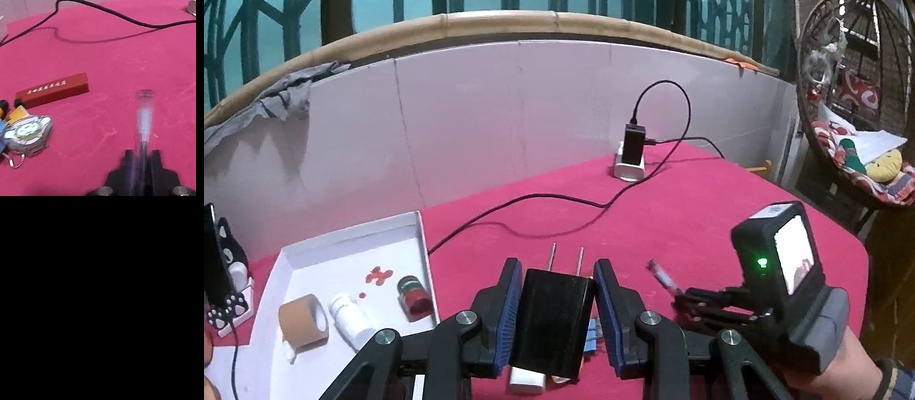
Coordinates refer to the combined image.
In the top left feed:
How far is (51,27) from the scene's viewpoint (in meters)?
0.307

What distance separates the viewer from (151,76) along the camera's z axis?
0.180 meters

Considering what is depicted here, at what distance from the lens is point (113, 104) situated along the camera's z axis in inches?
6.47

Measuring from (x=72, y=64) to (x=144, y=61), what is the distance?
83 mm

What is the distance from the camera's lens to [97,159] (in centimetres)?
13.2

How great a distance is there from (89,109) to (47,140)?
46 millimetres

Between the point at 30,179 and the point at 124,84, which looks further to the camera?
the point at 124,84

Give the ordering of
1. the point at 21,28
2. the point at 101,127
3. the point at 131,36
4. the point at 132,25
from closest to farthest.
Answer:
the point at 101,127 < the point at 131,36 < the point at 132,25 < the point at 21,28

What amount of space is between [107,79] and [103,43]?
0.241ft

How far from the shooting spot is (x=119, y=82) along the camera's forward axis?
7.15 inches

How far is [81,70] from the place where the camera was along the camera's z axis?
0.678ft

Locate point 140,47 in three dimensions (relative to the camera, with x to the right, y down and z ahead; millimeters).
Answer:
(50, -63, 217)

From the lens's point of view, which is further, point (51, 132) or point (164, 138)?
point (51, 132)

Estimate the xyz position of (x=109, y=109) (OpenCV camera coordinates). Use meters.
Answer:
(0.010, 0.010, 0.161)

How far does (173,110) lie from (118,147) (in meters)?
0.058

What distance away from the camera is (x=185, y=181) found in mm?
106

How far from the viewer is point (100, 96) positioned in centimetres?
17.4

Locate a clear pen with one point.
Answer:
(144, 120)
